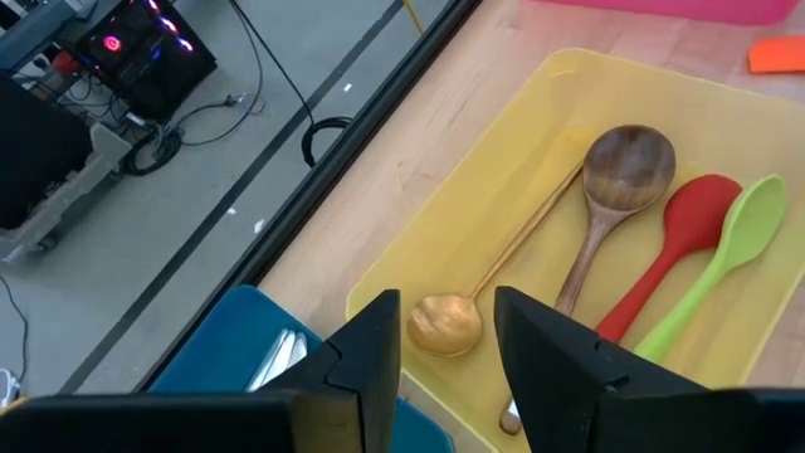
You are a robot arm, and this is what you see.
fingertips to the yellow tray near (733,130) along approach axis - 21 cm.
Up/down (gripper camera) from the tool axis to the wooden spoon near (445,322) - Down.
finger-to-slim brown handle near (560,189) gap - 24 cm.
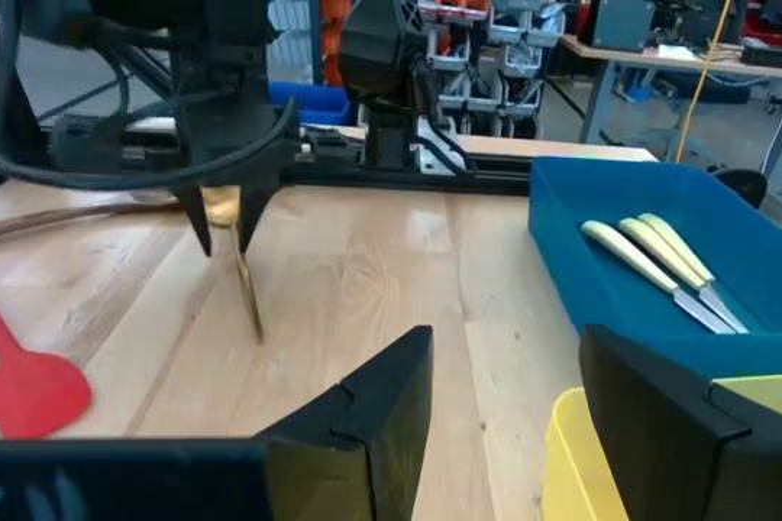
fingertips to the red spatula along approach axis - 12 cm.
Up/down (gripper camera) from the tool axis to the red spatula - Down.
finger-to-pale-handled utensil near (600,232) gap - 36 cm.
